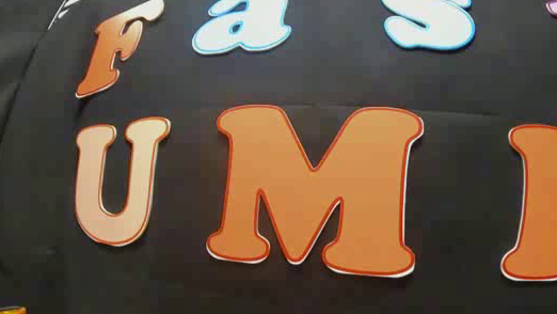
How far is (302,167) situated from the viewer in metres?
0.60

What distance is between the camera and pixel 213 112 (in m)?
0.69

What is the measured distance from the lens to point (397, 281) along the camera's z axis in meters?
0.51

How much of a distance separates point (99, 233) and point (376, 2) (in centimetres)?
85.2

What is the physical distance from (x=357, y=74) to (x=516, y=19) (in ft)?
1.38

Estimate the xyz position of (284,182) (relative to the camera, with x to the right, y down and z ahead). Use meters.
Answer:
(0.010, 0.050, 0.598)

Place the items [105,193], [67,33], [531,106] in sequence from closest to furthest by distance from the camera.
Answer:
[531,106] → [105,193] → [67,33]

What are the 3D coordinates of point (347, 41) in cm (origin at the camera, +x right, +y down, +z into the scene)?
(13.6, -27.3, 65.4)

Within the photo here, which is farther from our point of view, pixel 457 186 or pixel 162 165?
pixel 162 165

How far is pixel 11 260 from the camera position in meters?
0.67

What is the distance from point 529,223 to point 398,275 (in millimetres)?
263

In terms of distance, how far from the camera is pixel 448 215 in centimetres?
51.2

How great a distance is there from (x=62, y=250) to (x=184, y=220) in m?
0.40

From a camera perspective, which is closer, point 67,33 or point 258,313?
point 258,313

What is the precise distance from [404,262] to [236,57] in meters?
0.57

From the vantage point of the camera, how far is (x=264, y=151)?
2.050 feet

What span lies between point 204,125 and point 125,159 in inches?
8.52

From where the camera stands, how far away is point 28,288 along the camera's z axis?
67.5 centimetres

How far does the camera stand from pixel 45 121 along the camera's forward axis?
2.671 ft

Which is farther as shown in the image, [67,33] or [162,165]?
[67,33]

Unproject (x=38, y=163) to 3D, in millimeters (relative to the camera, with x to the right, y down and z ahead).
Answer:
(-662, -10, 780)

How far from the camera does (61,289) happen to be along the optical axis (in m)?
0.69

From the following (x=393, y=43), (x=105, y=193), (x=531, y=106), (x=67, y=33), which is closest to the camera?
(x=531, y=106)
